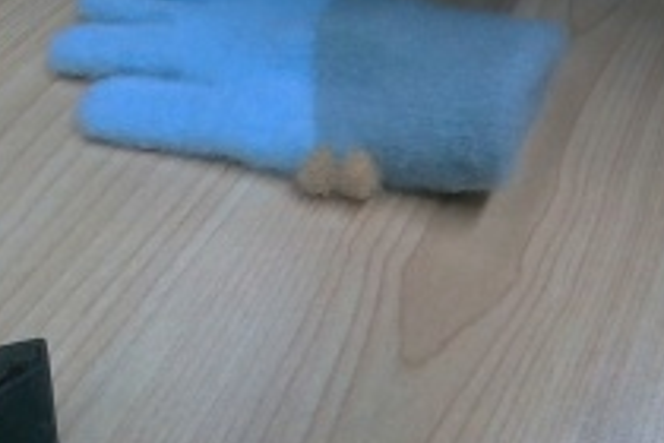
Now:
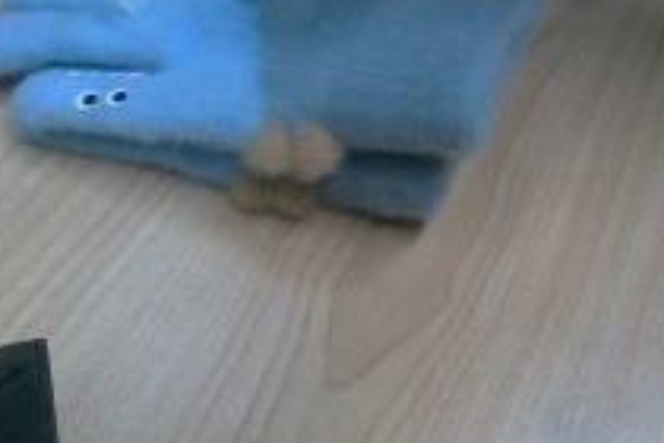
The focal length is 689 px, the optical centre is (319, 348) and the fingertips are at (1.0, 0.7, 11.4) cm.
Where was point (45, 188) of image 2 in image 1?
[116, 182]
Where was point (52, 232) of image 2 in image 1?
[124, 224]
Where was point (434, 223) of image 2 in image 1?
[501, 201]
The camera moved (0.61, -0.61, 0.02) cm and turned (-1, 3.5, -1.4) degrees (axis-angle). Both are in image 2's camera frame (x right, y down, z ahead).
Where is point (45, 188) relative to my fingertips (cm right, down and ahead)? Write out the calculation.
In image 1: (116, 182)
Lens distortion: small
With the camera's turn undone = (116, 182) rotated by (1, -3.5, 1.4) degrees = (73, 160)
Parallax in x = 73 - 45 = 28 px
Pixels from centre = 73 - 319 = -246 px
Depth = (focal length * move right - pixels from centre * move ahead) / parallax = (689 * 0.61 - (-246) * 0.02) / 28 = (420.29 - (-4.92)) / 28 = 425.21 / 28 = 15.2 cm
Right of the camera = (x - centre x) * depth / focal length = (45 - 319) * 15.2 / 689 = -6.0 cm
Down from the camera = (y - centre y) * depth / focal length = (188 - 348) * 15.2 / 689 = -3.5 cm
From the fingertips = (right, down, depth) - fingertips = (-6.0, -3.5, 15.2) - (1.0, 0.7, 11.4) = (-7.0, -4.2, 3.8) cm
Between the fingers? no
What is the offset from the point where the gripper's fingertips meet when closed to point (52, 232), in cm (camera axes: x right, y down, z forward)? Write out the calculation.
In image 1: (124, 224)
Lens distortion: small
With the camera's turn undone = (124, 224) rotated by (1, -3.5, 1.4) degrees = (80, 204)
Parallax in x = 80 - 52 = 28 px
Pixels from centre = 80 - 319 = -239 px
Depth = (focal length * move right - pixels from centre * move ahead) / parallax = (689 * 0.61 - (-239) * 0.02) / 28 = (420.29 - (-4.78)) / 28 = 425.07 / 28 = 15.2 cm
Right of the camera = (x - centre x) * depth / focal length = (52 - 319) * 15.2 / 689 = -5.9 cm
Down from the camera = (y - centre y) * depth / focal length = (232 - 348) * 15.2 / 689 = -2.6 cm
From the fingertips = (right, down, depth) - fingertips = (-5.9, -2.6, 15.2) - (1.0, 0.7, 11.4) = (-6.9, -3.3, 3.8) cm
Between the fingers? no
